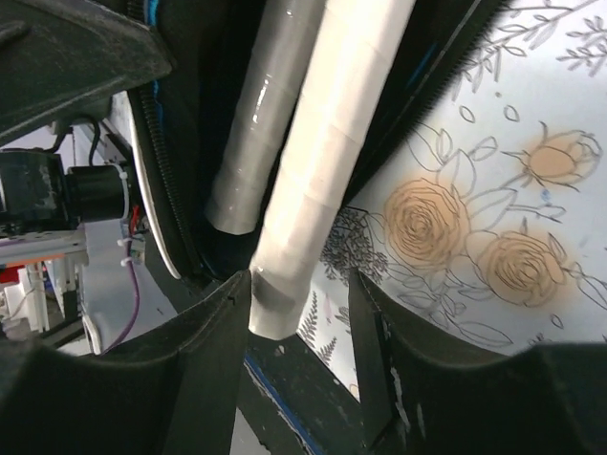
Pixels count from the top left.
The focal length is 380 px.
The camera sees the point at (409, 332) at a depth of 3.4 in.
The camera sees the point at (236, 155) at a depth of 6.5 in.
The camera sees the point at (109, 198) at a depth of 15.9 in.
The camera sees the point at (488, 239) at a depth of 5.5 in.
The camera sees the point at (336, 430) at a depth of 8.8 in.
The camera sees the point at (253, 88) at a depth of 6.0 in.
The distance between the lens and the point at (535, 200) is 4.9 in.
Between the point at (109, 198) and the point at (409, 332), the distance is 15.7 in.
